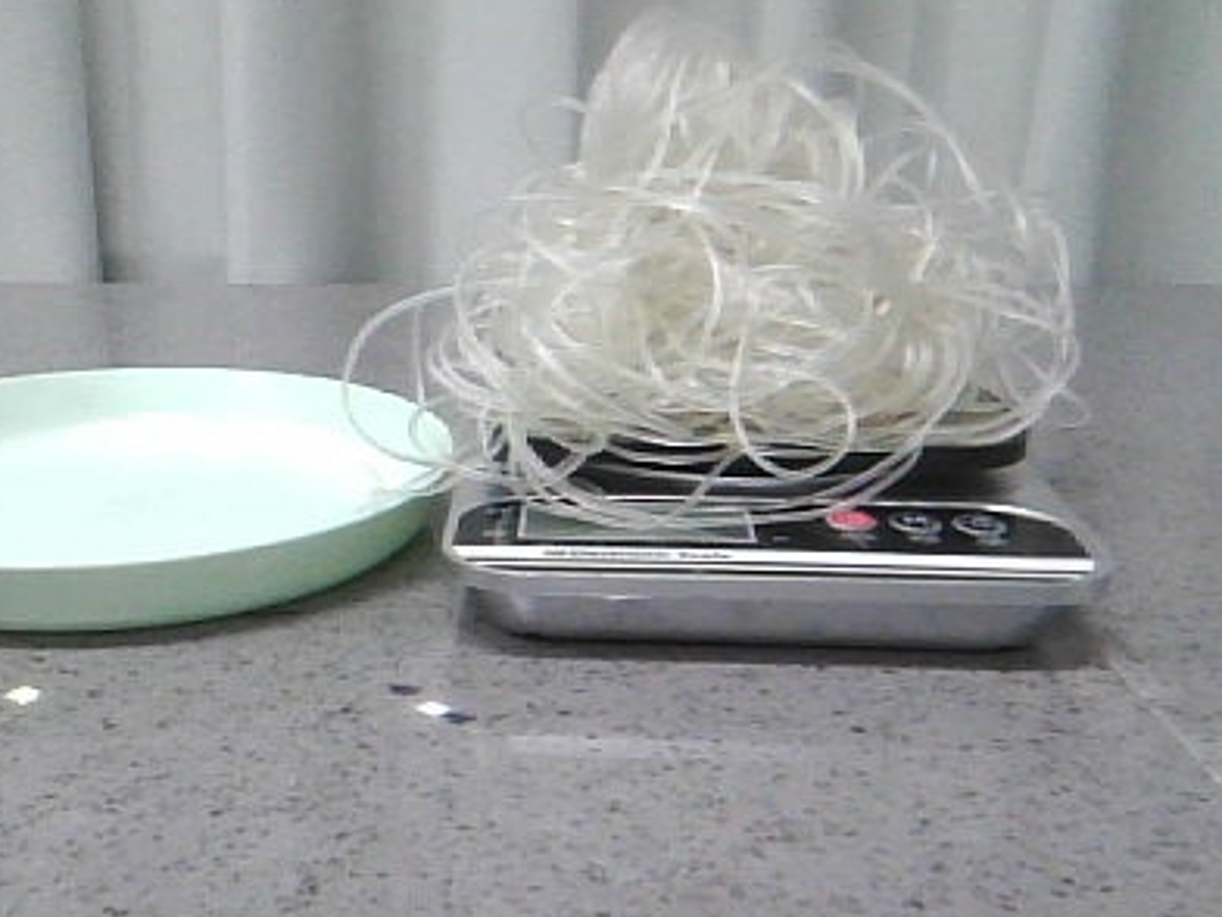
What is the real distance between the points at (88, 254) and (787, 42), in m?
0.356
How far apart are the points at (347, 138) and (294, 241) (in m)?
0.068
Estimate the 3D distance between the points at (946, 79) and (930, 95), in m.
0.011
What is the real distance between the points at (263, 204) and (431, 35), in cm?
11.8
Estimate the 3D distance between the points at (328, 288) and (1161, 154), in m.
0.443
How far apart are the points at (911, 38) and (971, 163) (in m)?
0.071
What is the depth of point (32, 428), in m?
0.486
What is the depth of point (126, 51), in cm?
78.2
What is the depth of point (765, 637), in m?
0.337
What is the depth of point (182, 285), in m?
0.811
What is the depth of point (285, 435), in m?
0.491
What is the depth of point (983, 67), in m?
0.783
